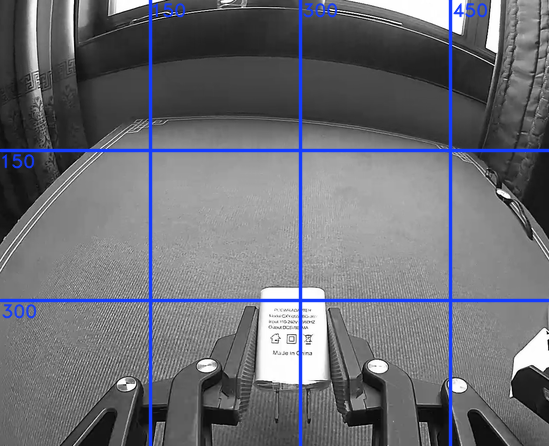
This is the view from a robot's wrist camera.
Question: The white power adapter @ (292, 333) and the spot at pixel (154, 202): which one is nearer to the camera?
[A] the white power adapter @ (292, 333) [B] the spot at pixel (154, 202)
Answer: A

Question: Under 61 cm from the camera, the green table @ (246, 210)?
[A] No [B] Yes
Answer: B

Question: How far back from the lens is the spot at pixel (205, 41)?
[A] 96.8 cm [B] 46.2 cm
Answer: B

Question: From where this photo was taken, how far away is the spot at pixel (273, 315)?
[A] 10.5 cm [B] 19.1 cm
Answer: A

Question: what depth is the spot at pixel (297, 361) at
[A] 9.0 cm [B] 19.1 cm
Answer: A

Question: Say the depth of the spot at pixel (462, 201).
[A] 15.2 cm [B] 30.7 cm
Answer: B

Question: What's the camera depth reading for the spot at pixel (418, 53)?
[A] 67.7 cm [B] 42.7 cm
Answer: B

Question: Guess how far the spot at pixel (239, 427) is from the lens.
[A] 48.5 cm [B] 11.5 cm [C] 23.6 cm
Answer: B

